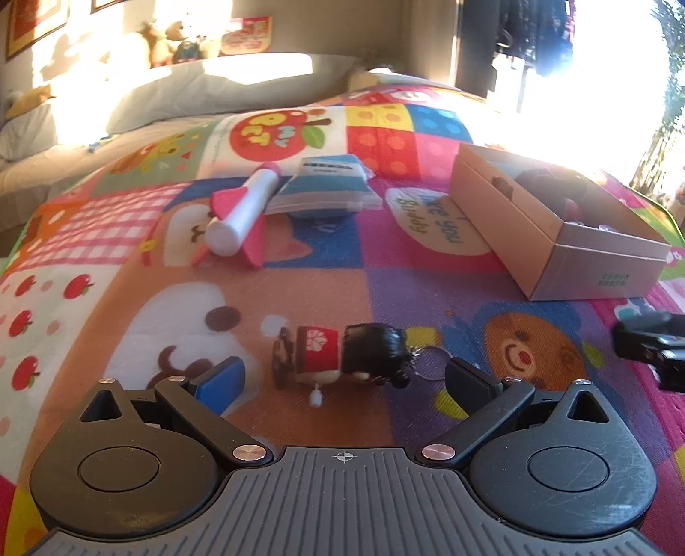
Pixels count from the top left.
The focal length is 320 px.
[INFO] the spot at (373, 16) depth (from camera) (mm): 1142
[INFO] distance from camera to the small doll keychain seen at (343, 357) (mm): 138
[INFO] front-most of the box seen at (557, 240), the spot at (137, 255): box seen at (557, 240)
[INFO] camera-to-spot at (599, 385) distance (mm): 153
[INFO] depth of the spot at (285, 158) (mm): 388
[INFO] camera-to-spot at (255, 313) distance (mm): 191
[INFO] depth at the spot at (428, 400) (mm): 150
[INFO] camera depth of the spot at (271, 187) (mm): 294
